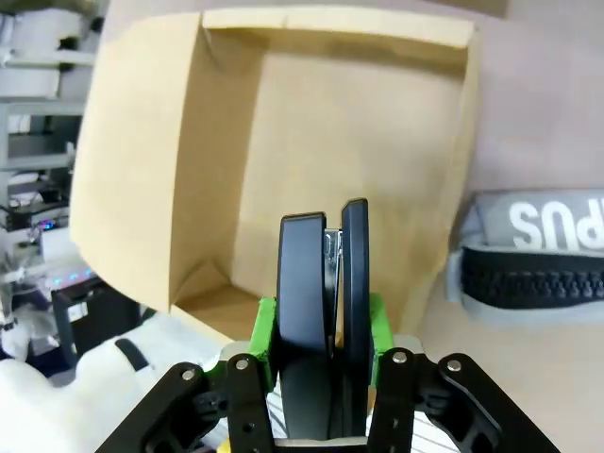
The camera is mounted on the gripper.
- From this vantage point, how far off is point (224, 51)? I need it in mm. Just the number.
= 235
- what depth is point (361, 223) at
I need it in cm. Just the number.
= 12.3
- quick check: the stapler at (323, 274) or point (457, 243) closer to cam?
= stapler at (323, 274)
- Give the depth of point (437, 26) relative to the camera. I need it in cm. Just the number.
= 13.9
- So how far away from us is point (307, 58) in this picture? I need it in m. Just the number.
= 0.261
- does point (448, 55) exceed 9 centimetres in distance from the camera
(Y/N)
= Y
